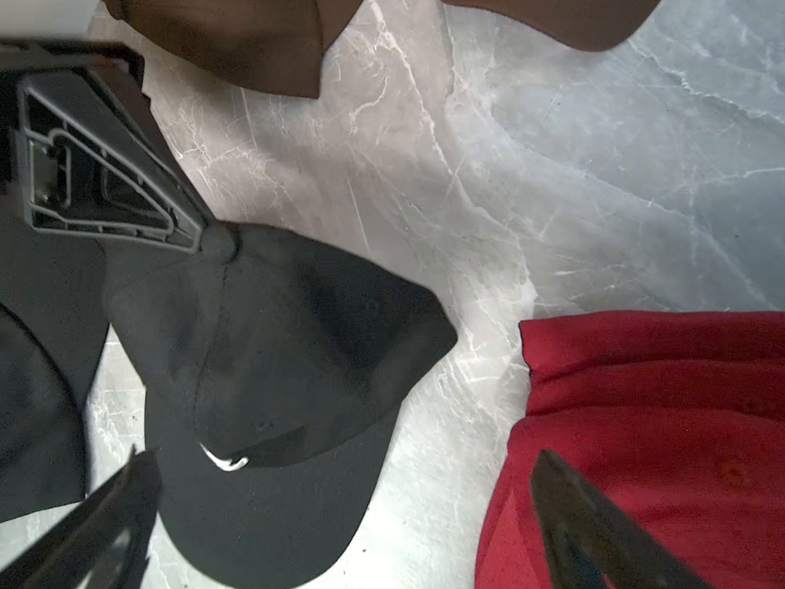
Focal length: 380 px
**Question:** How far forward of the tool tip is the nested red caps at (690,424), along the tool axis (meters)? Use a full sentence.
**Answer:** The along-axis distance from the fingertips to the nested red caps at (690,424) works out to 0.035 meters.

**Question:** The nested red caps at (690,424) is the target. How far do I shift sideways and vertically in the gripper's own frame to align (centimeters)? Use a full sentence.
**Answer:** The gripper should go 12.4 centimeters to the right and 2.3 centimeters down.

